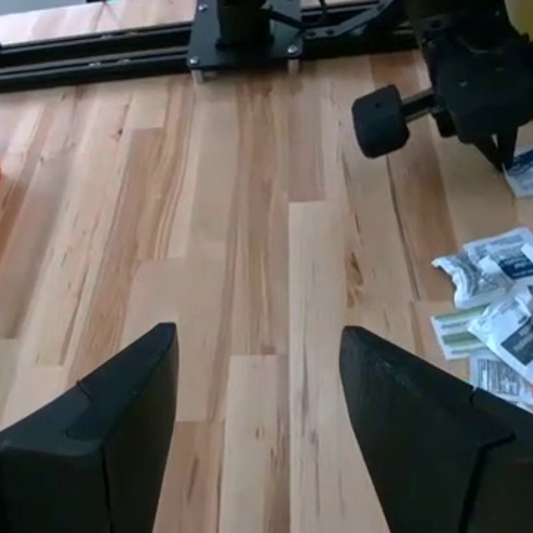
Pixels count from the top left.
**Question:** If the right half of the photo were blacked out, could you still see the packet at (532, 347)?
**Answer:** no

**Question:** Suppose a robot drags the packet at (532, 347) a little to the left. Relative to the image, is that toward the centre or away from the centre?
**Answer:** toward the centre

